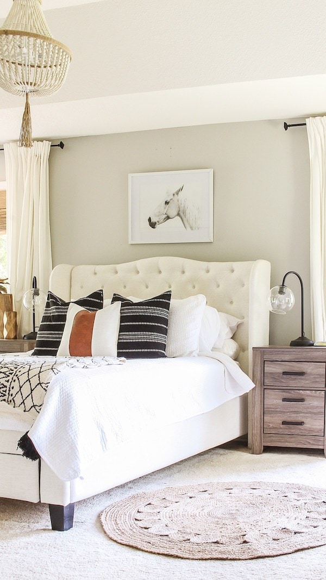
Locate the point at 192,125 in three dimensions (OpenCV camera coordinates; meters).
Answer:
(0.22, -1.21, 4.55)

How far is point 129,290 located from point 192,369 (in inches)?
53.4

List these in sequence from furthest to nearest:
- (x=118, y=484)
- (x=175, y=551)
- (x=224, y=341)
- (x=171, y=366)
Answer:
1. (x=224, y=341)
2. (x=171, y=366)
3. (x=118, y=484)
4. (x=175, y=551)

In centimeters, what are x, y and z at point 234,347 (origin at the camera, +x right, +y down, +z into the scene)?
(47, 37, 401)

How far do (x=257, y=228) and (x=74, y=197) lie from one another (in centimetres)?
150

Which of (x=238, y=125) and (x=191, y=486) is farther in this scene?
(x=238, y=125)

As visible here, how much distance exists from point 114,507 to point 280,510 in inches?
27.0

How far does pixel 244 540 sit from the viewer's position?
7.30 feet

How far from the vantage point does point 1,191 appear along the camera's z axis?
533 centimetres

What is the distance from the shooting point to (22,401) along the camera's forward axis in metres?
2.39

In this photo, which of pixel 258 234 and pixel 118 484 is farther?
pixel 258 234

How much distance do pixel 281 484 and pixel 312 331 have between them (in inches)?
55.7

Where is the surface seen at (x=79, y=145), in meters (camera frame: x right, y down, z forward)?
(-0.66, -1.14, 4.91)

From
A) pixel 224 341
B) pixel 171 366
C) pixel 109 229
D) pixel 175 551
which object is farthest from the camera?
pixel 109 229

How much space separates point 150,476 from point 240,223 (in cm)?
199

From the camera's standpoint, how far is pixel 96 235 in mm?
4852

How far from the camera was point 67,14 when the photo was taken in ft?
13.2

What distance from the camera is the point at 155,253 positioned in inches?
184

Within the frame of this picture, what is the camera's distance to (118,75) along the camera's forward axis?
3.91m

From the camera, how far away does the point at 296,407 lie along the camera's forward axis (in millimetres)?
3729

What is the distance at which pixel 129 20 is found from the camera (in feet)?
12.8

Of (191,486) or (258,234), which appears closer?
(191,486)

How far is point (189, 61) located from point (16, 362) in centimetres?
219
